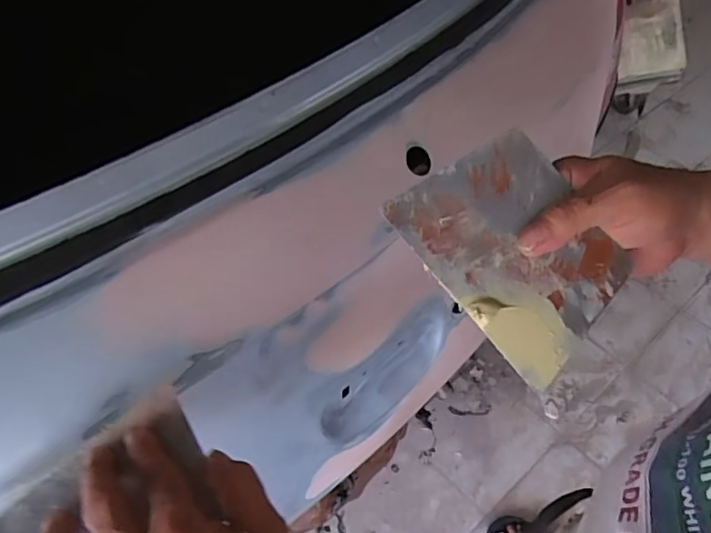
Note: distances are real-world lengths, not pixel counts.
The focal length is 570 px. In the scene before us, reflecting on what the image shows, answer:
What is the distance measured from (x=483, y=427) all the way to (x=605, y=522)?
1.110 metres

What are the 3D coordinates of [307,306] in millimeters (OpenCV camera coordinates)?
(-38, 32, 454)

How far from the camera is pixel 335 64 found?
49.3 cm

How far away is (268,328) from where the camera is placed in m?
0.437

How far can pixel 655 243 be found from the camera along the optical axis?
0.343 m

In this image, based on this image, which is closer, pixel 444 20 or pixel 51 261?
pixel 51 261

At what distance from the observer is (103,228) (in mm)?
404

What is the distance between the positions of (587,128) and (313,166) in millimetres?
427

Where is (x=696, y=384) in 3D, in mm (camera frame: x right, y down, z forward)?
(901, 312, 1447)

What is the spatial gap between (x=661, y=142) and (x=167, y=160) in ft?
7.283

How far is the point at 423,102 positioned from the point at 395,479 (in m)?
1.034

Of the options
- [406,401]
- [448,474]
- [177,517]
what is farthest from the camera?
[448,474]

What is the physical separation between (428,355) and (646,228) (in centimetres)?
33.4

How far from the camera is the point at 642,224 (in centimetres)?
32.4

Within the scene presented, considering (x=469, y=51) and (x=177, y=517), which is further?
(x=469, y=51)

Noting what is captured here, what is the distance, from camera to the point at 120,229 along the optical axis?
409 mm

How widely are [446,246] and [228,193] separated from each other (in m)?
0.185

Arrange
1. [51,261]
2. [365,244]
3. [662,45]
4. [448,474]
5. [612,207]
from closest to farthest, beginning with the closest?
[612,207] < [51,261] < [365,244] < [448,474] < [662,45]

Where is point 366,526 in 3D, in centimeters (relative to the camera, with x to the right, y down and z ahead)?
(2.5, 59.3, 126.6)

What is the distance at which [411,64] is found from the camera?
53.9 cm

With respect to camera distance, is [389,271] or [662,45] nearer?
[389,271]

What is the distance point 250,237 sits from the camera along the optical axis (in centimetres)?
43.9

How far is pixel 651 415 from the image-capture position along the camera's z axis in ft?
4.672
